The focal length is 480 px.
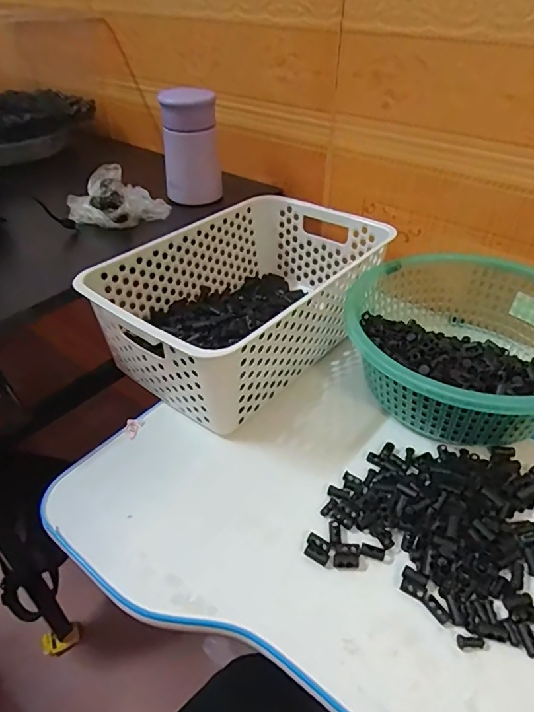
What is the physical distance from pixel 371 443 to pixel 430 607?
14.6 cm

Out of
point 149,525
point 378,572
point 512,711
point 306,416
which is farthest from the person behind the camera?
point 306,416

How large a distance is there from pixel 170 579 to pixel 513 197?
0.495 metres

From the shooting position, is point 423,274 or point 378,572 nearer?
point 378,572

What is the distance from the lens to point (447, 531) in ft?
1.190

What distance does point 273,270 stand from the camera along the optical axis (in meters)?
0.682

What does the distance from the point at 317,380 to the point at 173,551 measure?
229 millimetres

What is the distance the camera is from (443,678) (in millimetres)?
302

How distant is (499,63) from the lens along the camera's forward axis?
46.5 centimetres

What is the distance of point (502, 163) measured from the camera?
50.4 centimetres

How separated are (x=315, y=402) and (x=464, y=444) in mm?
144

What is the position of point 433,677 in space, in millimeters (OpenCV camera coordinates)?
(104, 202, 303)

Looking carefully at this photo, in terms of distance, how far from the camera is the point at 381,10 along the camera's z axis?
51.9cm

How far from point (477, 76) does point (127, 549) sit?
0.543 meters

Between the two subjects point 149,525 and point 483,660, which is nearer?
point 483,660

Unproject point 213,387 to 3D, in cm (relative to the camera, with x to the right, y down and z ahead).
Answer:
(-4.5, 2.7, 41.2)

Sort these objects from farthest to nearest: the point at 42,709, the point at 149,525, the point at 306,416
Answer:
the point at 42,709 → the point at 306,416 → the point at 149,525

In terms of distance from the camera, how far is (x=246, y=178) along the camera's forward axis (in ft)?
2.205

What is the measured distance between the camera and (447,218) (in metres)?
0.565

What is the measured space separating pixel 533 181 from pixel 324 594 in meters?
0.443

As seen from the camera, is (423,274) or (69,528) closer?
(69,528)

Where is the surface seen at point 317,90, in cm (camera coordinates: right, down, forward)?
(6.4, -33.9, 61.6)

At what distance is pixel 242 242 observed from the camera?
640 millimetres
